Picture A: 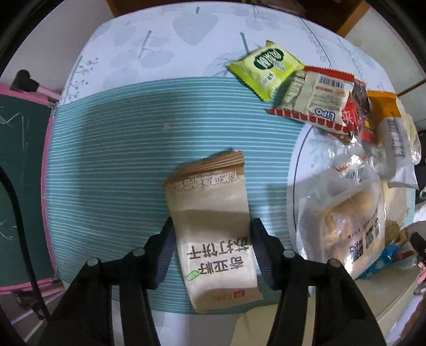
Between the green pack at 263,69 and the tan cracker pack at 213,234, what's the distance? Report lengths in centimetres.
They're about 16.9 centimeters apart.
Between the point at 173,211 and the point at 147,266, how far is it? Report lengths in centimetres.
Straight line: 5.1 centimeters.
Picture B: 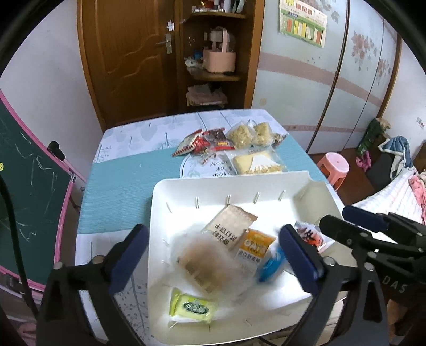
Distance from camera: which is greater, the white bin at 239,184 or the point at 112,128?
It's the point at 112,128.
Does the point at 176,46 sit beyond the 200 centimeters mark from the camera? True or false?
false
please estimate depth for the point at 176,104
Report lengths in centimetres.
The camera is 141.9 centimeters from the point at 176,104.
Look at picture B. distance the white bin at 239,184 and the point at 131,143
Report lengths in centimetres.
About 36.1 centimeters, straight-line.
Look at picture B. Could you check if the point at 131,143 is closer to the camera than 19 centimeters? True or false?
false
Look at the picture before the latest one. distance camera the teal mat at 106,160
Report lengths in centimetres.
I'd estimate 14.1 centimeters.
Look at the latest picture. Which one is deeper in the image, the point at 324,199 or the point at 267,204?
That would be the point at 267,204.
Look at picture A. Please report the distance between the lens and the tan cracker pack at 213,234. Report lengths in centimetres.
Somewhere near 11.6 centimeters.
